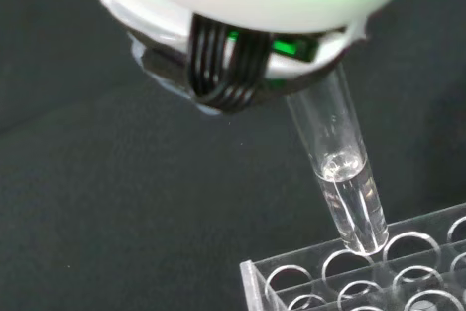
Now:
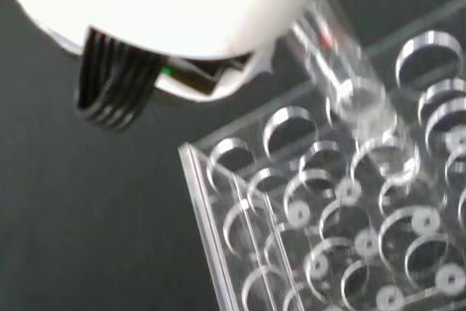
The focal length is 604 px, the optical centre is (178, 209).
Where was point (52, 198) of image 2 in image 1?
out of view
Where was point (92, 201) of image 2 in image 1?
out of view
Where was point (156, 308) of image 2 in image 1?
out of view
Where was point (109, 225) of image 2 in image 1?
out of view
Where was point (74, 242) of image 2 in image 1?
out of view
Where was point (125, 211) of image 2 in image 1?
out of view
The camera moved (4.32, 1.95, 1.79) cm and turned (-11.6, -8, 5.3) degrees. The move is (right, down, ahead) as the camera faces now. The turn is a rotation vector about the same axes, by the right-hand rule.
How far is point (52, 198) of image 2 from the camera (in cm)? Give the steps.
Same point in image 1: out of view, so can't triangulate
Depth ≈ 36.6 cm
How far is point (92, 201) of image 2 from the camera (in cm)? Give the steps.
Same point in image 1: out of view, so can't triangulate
Depth ≈ 34.8 cm
